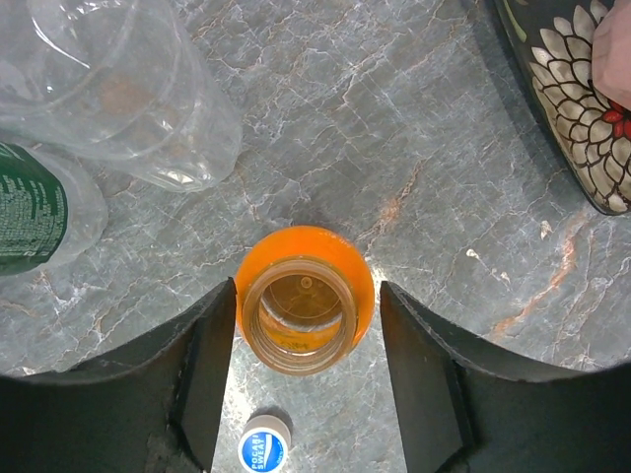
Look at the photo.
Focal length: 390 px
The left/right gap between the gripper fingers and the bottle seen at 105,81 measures 0.05 m left.
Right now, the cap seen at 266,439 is 0.12 m from the gripper tips.
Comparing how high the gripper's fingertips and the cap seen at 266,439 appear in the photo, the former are higher.
